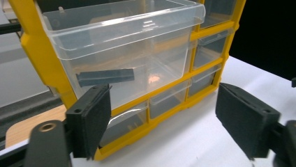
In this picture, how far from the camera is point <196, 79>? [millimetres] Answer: About 367 millimetres from the camera.
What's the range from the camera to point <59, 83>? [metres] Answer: Roughly 0.177 metres.
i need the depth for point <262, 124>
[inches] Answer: I'd estimate 2.5 inches.
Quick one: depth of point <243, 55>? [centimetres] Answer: About 114.7 centimetres from the camera.
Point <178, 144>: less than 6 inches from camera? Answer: No
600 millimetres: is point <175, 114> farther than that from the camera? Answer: No
